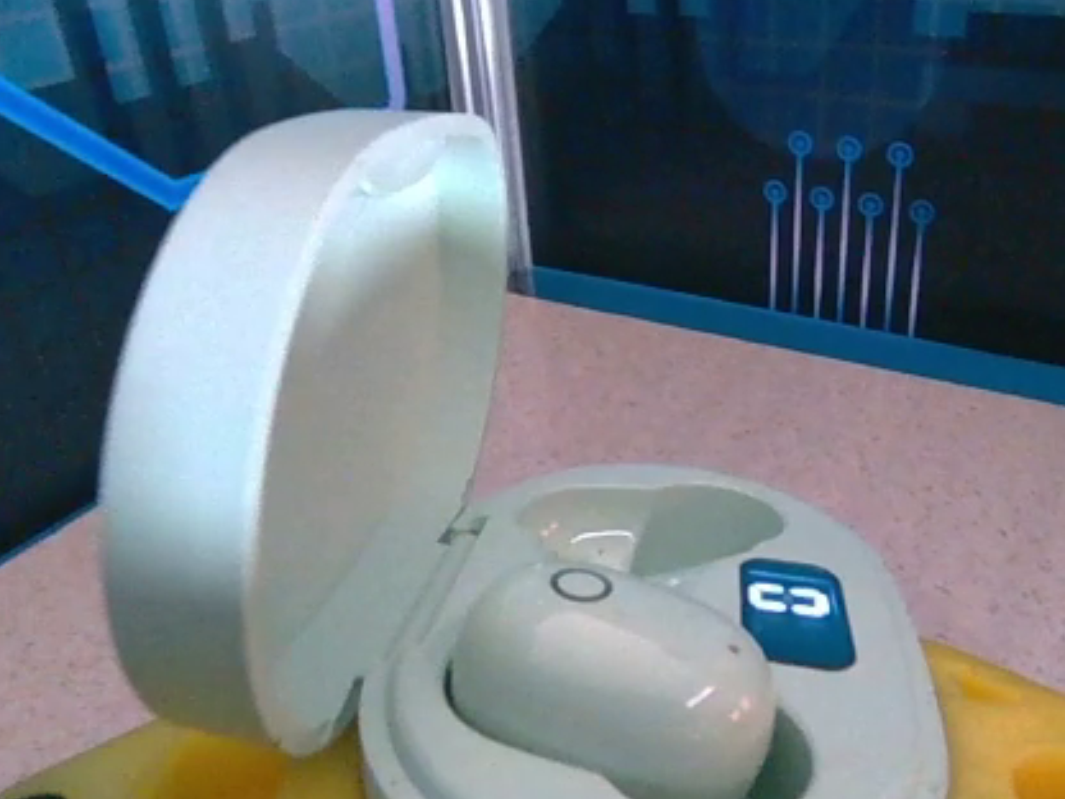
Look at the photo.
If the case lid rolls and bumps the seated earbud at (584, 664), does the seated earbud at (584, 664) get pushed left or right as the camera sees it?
right
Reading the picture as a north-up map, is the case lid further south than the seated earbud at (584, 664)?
no
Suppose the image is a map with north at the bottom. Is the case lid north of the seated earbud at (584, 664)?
no
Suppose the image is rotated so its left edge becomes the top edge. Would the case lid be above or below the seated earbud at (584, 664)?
above
